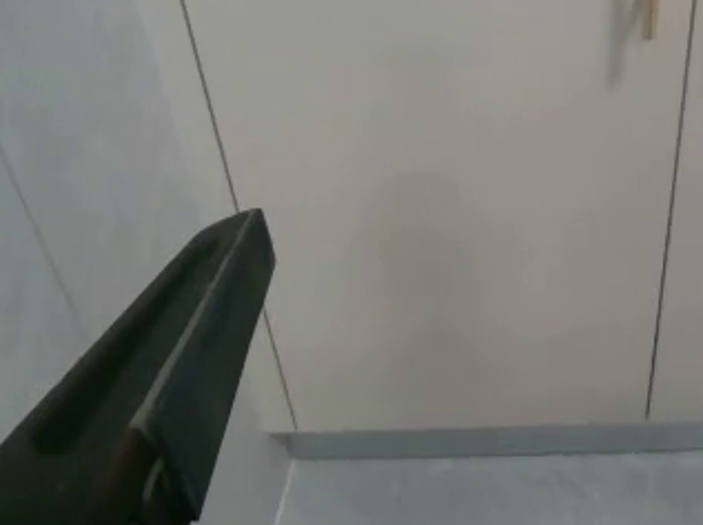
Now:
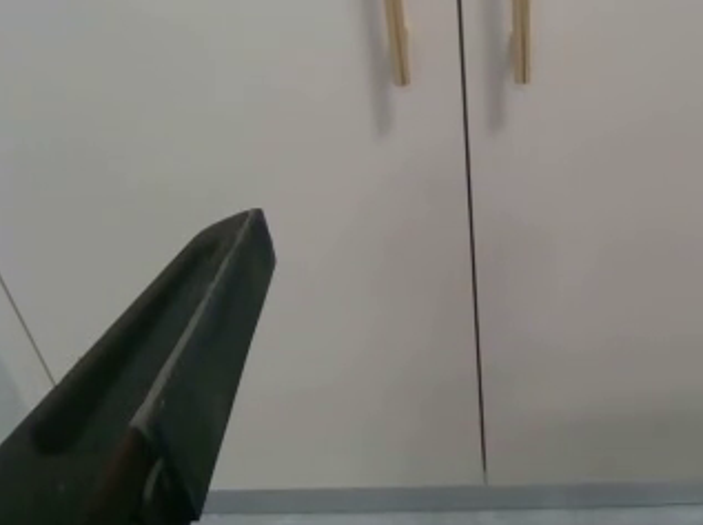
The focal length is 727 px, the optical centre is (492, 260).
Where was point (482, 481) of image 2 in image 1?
[643, 418]
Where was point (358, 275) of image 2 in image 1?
[565, 218]
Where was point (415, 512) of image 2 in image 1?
[565, 455]
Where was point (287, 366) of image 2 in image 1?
[483, 307]
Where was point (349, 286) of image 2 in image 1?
[555, 229]
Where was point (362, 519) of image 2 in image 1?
[516, 462]
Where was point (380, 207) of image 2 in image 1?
[597, 153]
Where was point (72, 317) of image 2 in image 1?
[294, 260]
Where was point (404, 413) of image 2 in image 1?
[582, 352]
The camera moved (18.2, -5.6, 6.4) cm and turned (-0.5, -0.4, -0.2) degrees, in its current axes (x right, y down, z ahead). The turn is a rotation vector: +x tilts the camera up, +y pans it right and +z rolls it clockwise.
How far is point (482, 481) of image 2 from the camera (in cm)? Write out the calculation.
In image 1: (643, 418)
Lens distortion: small
Without the rotation = (643, 418) rotated by (0.5, 0.4, 0.2) degrees = (647, 412)
Disparity in x = 647 - 482 = 165 px
Pixels from centre = 647 - 492 = 155 px
Depth = (focal length * move right - pixels from centre * move ahead) / disparity = (727 * 18.2 - 155 * 6.4) / 165 = (13231.4 - 992) / 165 = 12239.4 / 165 = 74.2 cm
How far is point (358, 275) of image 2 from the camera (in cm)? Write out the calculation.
In image 1: (565, 218)
Lens distortion: small
Without the rotation = (565, 218) rotated by (0.5, 0.4, 0.2) degrees = (570, 212)
Disparity in x = 570 - 358 = 212 px
Pixels from centre = 570 - 492 = 78 px
Depth = (focal length * move right - pixels from centre * move ahead) / disparity = (727 * 18.2 - 78 * 6.4) / 212 = (13231.4 - 499.2) / 212 = 12732.2 / 212 = 60.1 cm
